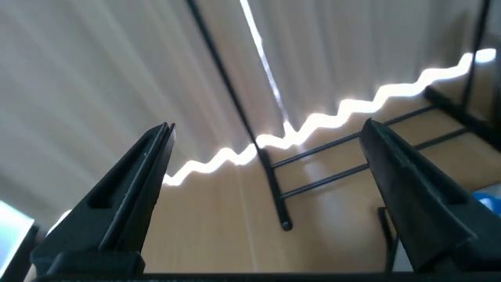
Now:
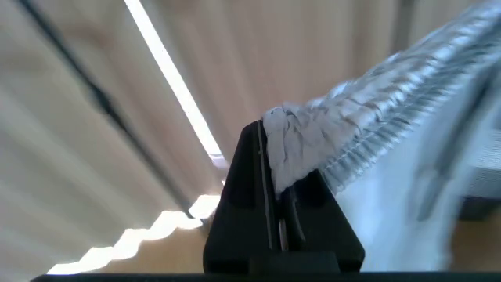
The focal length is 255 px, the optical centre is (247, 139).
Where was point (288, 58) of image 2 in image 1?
out of view
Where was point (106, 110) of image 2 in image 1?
out of view
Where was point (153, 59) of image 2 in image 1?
out of view
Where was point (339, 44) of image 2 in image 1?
out of view
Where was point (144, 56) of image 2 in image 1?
out of view
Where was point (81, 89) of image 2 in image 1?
out of view
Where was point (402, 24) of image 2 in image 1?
out of view
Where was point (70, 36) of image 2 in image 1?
out of view
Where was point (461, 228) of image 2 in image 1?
out of view
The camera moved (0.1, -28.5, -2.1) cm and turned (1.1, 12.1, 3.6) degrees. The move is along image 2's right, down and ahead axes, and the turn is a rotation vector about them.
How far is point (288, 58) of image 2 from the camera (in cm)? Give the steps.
Match in image 1: out of view, so can't triangulate
Estimated depth: about 83.6 cm
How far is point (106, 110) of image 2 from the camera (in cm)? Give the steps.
Match in image 1: out of view, so can't triangulate
Estimated depth: about 48.1 cm
